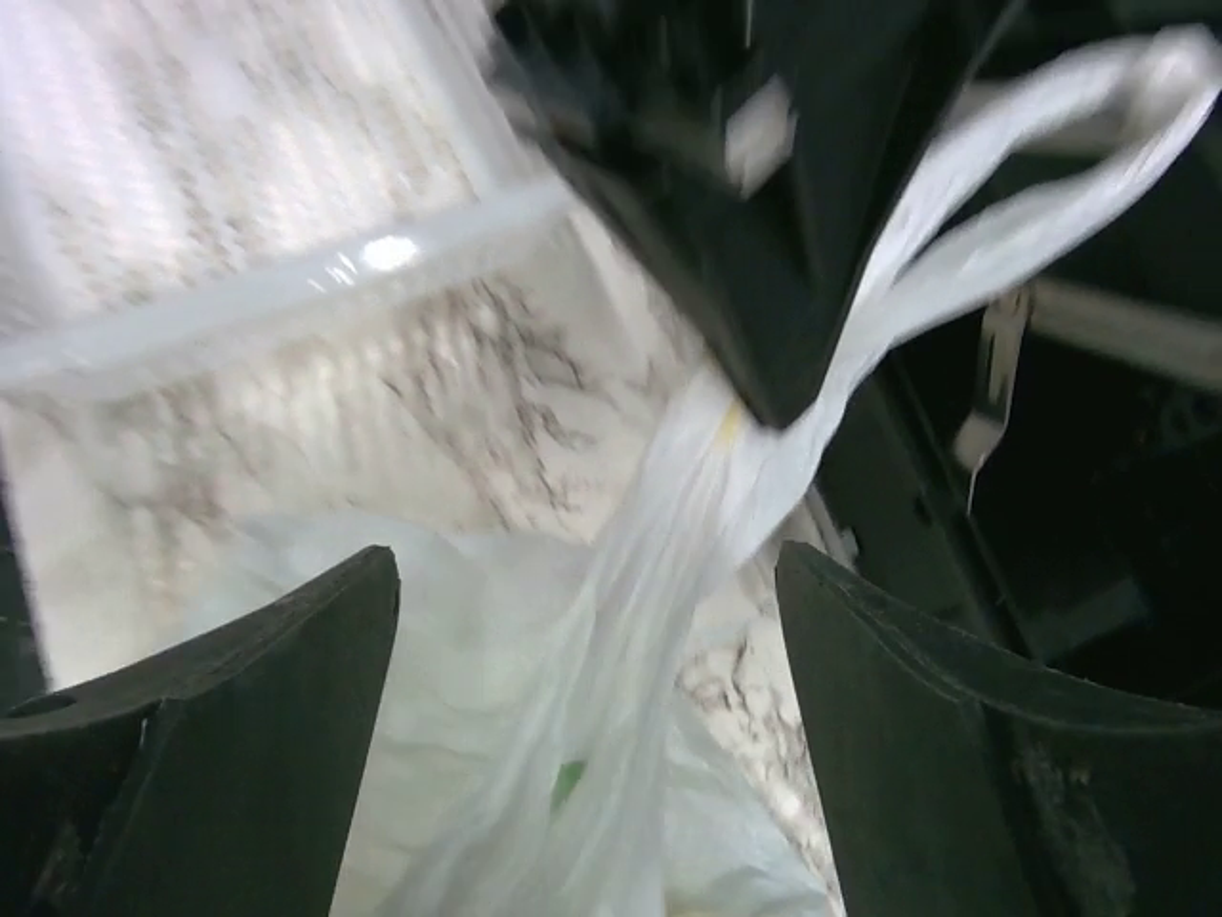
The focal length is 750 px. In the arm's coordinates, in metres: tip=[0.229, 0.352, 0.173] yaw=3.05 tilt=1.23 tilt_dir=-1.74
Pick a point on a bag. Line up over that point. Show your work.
Bag: at (499, 677)
Where the gripper would land: (512, 646)
Gap right in the picture ≈ -0.005 m
Gap up in the picture ≈ -0.012 m
Picture right, in the arm's axes = (cos(yaw), sin(yaw)) = (cos(3.05), sin(3.05)) = (-0.996, 0.091)
Picture up, in the arm's axes = (-sin(yaw), cos(yaw)) = (-0.091, -0.996)
Move = gap right × picture right + gap up × picture up = -0.005 × (-0.996, 0.091) + (-0.012) × (-0.091, -0.996) = (0.006, 0.011) m
Target = tip + move = (0.229, 0.352) + (0.006, 0.011) = (0.235, 0.363) m
Length of the move = √(0.006² + 0.011²) = 0.013 m
Lined up to begin with (within 0.02 m)? 0.013 < 0.02, so yes
